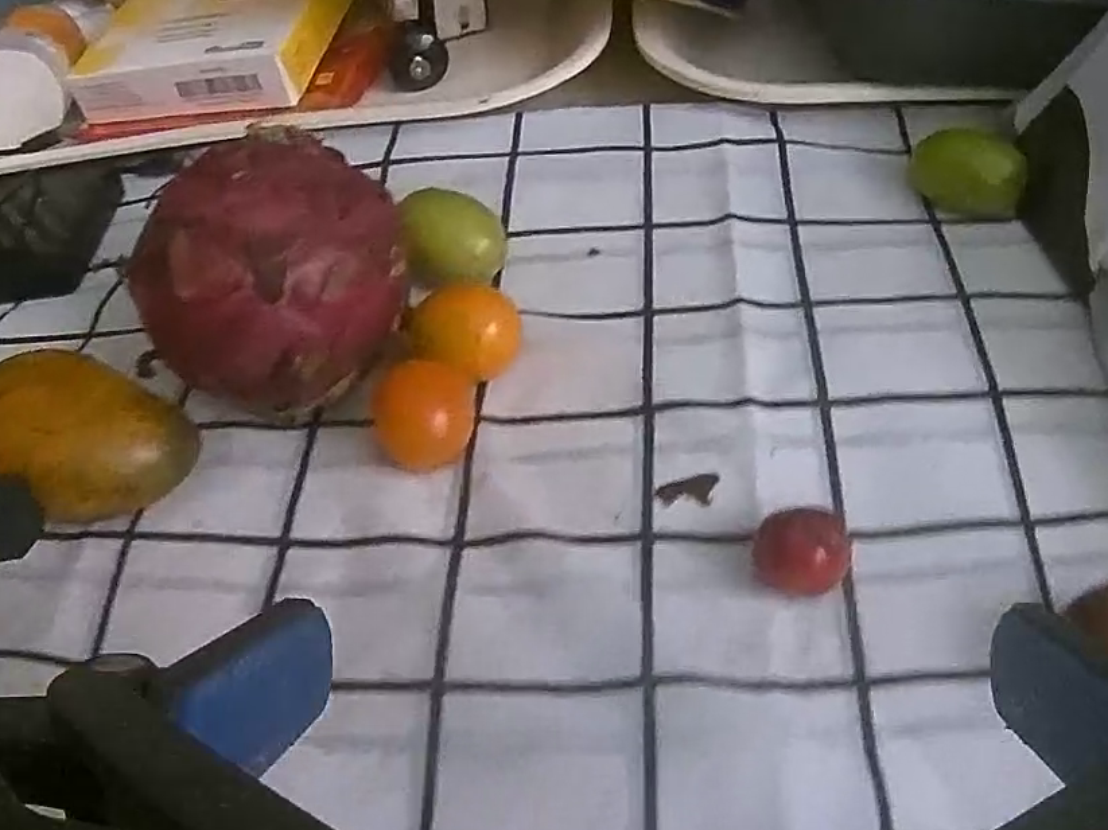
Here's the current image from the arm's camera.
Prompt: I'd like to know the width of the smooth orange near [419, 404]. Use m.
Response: approx. 0.026m

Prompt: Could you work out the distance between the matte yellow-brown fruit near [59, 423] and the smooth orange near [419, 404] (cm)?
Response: approx. 10.0cm

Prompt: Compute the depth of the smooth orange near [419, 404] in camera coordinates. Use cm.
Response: approx. 25.0cm

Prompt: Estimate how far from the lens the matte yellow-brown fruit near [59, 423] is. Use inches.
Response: approx. 9.2in

